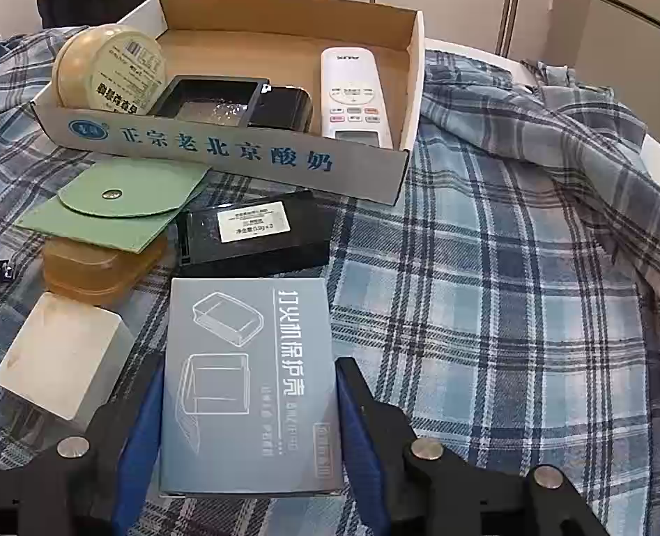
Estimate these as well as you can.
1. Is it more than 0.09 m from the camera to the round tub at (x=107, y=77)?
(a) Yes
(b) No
(a)
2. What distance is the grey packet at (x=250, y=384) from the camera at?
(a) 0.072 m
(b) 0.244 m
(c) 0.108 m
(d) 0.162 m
(c)
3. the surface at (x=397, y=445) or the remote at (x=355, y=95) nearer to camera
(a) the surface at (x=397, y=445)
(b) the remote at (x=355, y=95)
(a)
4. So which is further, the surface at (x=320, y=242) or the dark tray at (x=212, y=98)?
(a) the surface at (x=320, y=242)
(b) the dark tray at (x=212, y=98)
(b)
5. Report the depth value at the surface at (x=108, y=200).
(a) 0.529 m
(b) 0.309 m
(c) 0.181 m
(c)
